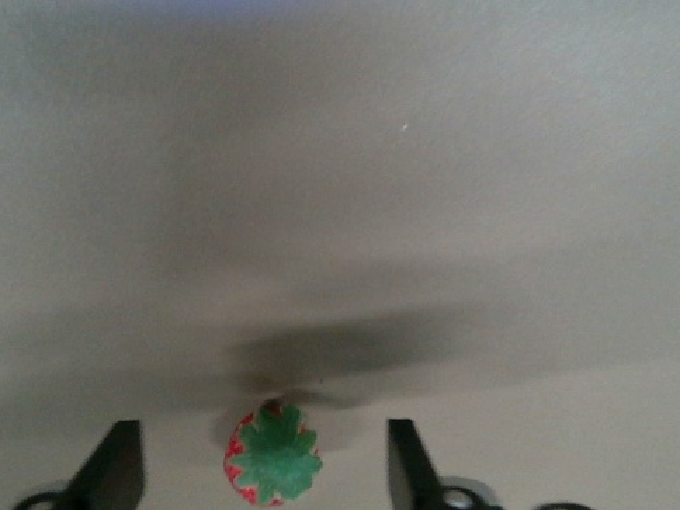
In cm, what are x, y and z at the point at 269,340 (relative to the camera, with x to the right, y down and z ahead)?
(-2.3, 2.8, 17.6)

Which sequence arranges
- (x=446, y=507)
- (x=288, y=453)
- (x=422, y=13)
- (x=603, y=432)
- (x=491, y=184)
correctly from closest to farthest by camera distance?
(x=446, y=507) → (x=422, y=13) → (x=491, y=184) → (x=288, y=453) → (x=603, y=432)

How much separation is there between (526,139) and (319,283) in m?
0.071

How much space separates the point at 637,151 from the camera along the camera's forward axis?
153 millimetres

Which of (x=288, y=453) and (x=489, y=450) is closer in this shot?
(x=288, y=453)

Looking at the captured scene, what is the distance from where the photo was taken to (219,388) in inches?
7.28

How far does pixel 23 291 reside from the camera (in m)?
0.160

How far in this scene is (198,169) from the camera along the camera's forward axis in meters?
0.146

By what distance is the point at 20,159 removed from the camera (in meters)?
0.140

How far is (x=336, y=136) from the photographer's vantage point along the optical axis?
0.144 meters

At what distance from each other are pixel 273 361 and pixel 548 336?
9.1cm

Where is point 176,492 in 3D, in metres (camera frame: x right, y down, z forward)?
(-0.064, 0.092, 0.209)

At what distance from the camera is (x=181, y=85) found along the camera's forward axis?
13.4cm

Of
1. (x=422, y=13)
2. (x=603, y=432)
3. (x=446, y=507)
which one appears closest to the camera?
(x=446, y=507)

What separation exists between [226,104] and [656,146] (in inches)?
4.59

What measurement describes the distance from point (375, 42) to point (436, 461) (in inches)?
6.03

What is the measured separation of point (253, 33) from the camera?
5.09 inches

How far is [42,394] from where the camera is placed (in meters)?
0.181

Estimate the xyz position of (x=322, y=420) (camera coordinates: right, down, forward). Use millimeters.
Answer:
(-7, 59, 196)

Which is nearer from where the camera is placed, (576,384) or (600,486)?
(576,384)

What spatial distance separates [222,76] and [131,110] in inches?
1.01

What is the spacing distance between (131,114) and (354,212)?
6.6cm

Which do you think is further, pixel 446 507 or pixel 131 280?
pixel 131 280
